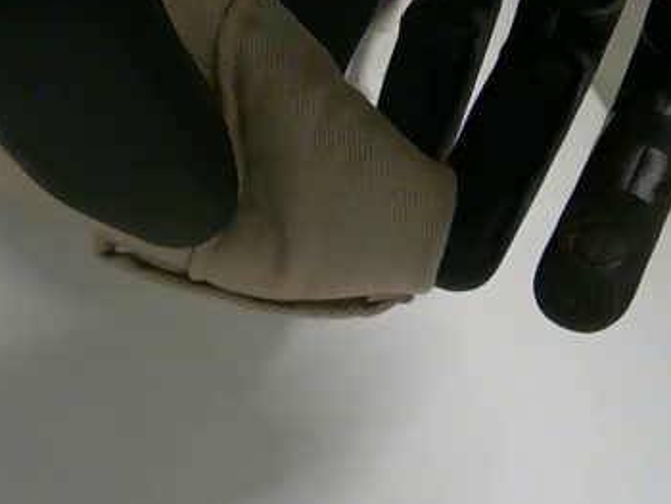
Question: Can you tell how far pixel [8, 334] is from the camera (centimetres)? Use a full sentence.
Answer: Pixel [8, 334] is at a depth of 18.6 centimetres.

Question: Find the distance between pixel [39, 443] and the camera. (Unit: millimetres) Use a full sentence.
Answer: The camera sees pixel [39, 443] at a depth of 174 millimetres.

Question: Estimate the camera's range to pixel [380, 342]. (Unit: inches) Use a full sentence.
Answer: Seen from the camera, pixel [380, 342] lies at a depth of 10.8 inches.

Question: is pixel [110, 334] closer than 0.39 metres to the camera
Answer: yes

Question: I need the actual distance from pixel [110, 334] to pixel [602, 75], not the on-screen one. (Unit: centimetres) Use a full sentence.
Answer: Pixel [110, 334] and pixel [602, 75] sit about 55.3 centimetres from each other.

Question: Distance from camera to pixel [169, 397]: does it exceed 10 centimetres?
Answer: yes

